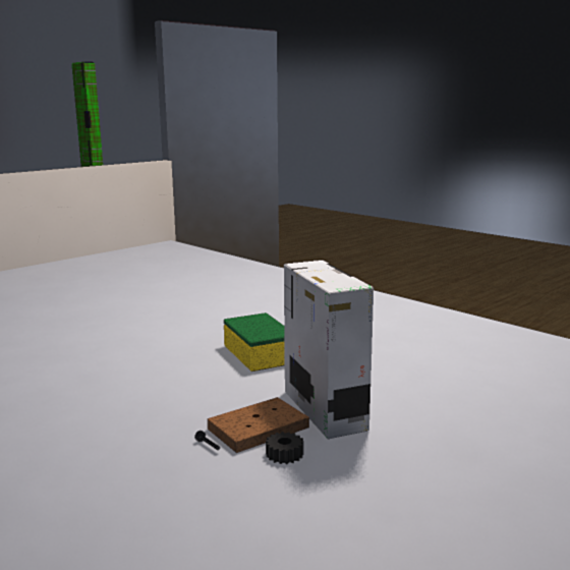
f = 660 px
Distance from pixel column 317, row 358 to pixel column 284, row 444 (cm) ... 7.6
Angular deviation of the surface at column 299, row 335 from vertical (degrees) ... 0
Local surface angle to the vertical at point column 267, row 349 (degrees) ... 2
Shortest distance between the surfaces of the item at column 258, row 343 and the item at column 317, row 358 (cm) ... 5.9
